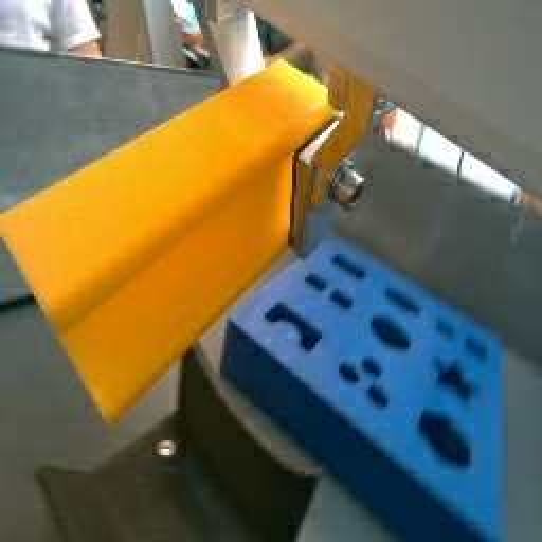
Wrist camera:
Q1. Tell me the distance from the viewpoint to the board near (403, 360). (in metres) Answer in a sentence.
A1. The depth of the board near (403, 360) is 0.311 m.

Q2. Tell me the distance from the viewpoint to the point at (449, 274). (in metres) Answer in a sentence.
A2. The depth of the point at (449, 274) is 0.508 m.

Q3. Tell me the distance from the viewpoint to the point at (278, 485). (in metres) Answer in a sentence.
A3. The depth of the point at (278, 485) is 0.201 m.

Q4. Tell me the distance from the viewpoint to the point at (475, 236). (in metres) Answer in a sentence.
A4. The depth of the point at (475, 236) is 0.487 m.

